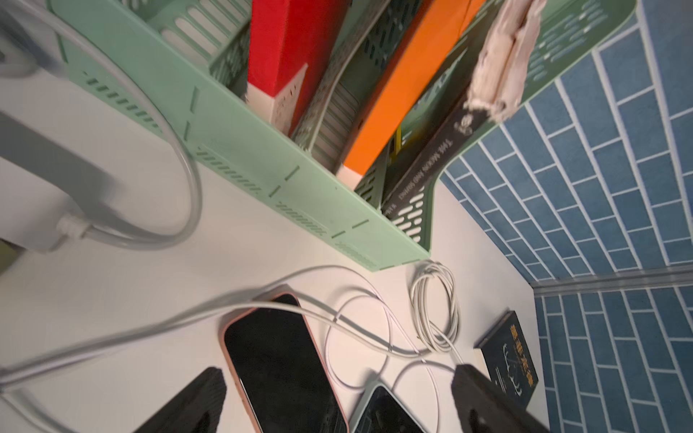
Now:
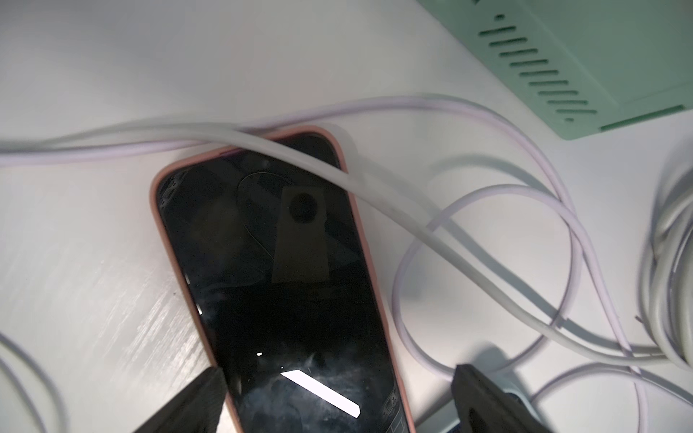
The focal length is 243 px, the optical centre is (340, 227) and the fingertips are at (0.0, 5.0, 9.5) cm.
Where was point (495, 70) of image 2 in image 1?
[341, 253]
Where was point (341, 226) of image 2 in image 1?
[301, 329]
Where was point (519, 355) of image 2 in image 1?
[381, 370]
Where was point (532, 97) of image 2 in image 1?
[356, 261]
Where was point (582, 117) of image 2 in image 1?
[373, 266]
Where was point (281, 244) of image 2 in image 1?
[276, 344]
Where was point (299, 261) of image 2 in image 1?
[286, 352]
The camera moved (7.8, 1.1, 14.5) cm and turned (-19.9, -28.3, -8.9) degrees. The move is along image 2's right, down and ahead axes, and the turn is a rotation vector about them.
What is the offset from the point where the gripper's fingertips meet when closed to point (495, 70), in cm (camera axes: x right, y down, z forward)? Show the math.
Same point in image 1: (341, 253)
Lens distortion: small, but non-square pixels can throw off triangulation
Depth by eye: about 10.8 cm
Right of the camera: about 6.9 cm
Down from the camera: about -6.6 cm
From the fingertips = (right, down, depth) - fingertips = (6.9, -6.6, 10.8) - (0.0, 5.0, 9.5) = (6.9, -11.6, 1.3) cm
Would closing now pinch that exact spot? no
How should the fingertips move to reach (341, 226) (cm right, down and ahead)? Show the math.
Same point in image 1: (301, 329)
Lens distortion: small
Corrected for the turn = (301, 329) rotated by (19.9, 28.3, 8.9) degrees = (415, 242)
Parallax in x = 415 - 341 = 74 px
Pixels from centre = 415 - 340 = 75 px
Depth = (focal length * move right - pixels from centre * move ahead) / parallax = (243 * 7.8 - 75 * 14.5) / 74 = (1895.4 - 1087.5) / 74 = 807.9 / 74 = 10.9 cm
Right of the camera = (x - centre x) * depth / focal length = (341 - 340) * 10.9 / 243 = 0.0 cm
Down from the camera = (y - centre y) * depth / focal length = (226 - 227) * 10.9 / 243 = 0.0 cm
From the fingertips = (right, down, depth) - fingertips = (0.0, 0.0, 10.9) - (0.0, 5.0, 9.5) = (0.0, -5.0, 1.4) cm
Would closing now pinch that exact spot? no
